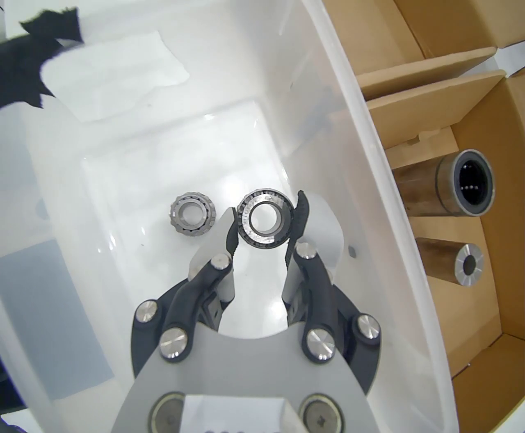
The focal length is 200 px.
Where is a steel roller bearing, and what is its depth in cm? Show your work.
Pixel: (197, 200)
Opposite edges: (170, 214), (215, 214)
Size in the image = 215 - 170 = 45 px
Actual size ≈ 3.6 cm
Depth = focal length × actual size / size in the image = 200 × 3.6 / 45 = 16.0 cm
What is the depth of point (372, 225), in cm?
11.0
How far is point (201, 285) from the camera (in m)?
0.077
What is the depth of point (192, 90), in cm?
14.6
